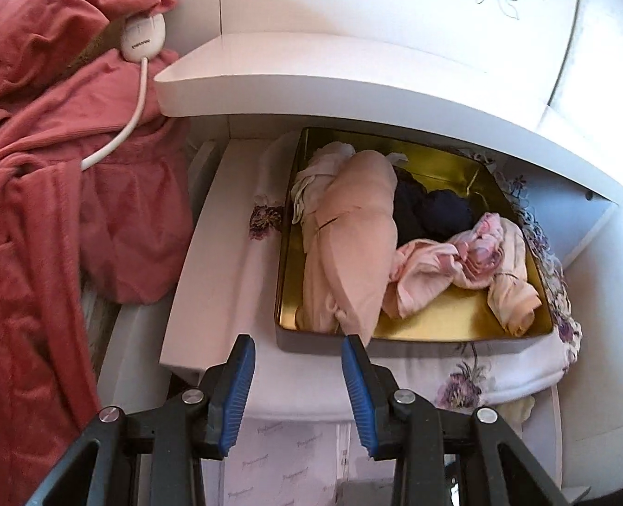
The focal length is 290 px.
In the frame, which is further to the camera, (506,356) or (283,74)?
(506,356)

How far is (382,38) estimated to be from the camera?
294 mm

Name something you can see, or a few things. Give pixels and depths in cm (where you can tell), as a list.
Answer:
- gold tin (439, 323): 24.7 cm
- peach stocking roll (357, 239): 20.9 cm
- crumpled pink garment (462, 258): 23.1 cm
- red robe (26, 197)
- floral cloth (484, 374): 22.4 cm

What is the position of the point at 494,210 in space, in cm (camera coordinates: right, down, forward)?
(25.4, -5.9, 33.1)

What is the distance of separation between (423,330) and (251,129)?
37.3 cm

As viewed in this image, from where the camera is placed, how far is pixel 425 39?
0.939 feet

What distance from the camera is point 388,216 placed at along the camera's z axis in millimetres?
226

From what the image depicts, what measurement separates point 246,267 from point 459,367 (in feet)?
0.738

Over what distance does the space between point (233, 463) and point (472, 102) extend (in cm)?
40.7

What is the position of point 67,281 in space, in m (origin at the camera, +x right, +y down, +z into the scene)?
(-0.139, 0.016, 0.117)

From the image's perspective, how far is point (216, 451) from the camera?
58 millimetres

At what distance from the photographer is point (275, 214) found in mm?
306

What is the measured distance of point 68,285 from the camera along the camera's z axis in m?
0.118

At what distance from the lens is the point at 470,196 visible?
38.1 cm

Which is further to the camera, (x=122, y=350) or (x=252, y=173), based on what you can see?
(x=252, y=173)

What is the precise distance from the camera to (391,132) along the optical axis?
1.312 ft

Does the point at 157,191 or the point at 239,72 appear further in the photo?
the point at 157,191

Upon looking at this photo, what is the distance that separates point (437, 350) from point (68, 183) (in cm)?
29.6
